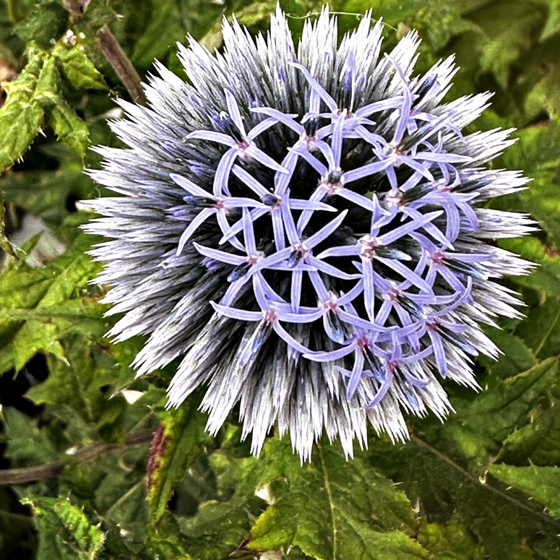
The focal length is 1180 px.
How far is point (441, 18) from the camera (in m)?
0.169
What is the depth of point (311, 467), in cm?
14.4
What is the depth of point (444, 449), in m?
0.152
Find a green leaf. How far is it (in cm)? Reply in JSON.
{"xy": [20, 133], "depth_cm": 13.5}
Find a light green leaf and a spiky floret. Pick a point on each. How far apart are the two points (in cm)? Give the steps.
Light green leaf: pixel (173, 454), depth ≈ 13.7 cm
Spiky floret: pixel (308, 230), depth ≈ 13.4 cm
Offset across the image ≈ 3.0 cm
Depth offset = 13.7 - 13.4 = 0.3 cm
Distance = √(offset across the image² + depth offset²) = √(3.0² + 0.3²) = 3.0 cm
